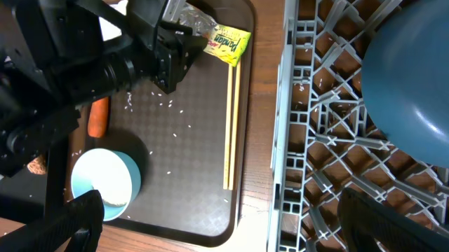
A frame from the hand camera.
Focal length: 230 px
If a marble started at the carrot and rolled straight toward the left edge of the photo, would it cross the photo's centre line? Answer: No.
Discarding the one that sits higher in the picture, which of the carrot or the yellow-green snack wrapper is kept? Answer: The carrot.
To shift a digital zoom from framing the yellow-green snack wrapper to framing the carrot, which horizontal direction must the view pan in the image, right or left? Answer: Left.
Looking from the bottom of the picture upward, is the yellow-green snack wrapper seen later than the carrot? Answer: Yes.
